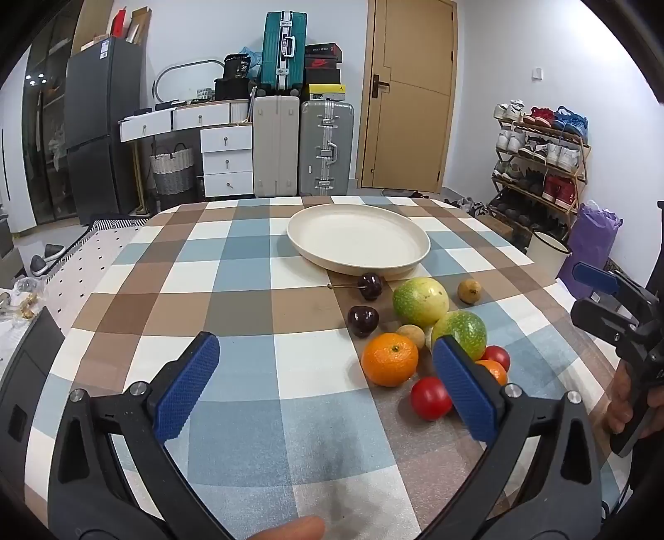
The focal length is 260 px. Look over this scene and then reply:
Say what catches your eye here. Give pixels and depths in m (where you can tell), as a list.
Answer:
- checked tablecloth (249, 290): 0.323 m
- small brown fruit (469, 291): 0.313 m
- fridge (104, 124)
- wooden door (409, 96): 2.206 m
- table stand suitcases (303, 146): 1.824 m
- cream plate (359, 238): 0.463 m

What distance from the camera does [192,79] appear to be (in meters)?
1.700

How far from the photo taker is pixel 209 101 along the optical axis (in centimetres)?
156.0

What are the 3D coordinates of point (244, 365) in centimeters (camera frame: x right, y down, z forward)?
(-7.9, 10.2, 22.6)

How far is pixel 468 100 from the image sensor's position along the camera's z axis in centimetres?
214.2

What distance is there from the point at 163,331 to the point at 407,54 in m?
3.017

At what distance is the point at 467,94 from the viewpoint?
6.987 feet

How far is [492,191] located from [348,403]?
2.644 m

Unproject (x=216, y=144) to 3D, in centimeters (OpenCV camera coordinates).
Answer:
(-84.6, -90.8, 172.8)

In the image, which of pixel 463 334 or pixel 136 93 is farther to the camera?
pixel 136 93

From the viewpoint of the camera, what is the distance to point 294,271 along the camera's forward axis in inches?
14.49

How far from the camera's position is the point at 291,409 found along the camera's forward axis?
19.1 centimetres

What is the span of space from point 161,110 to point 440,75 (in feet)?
9.194

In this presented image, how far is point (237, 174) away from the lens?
6.206 feet

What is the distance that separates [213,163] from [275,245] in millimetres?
1773

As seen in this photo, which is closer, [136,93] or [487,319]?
[487,319]

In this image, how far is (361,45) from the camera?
1857mm

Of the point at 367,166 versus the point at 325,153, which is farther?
the point at 367,166
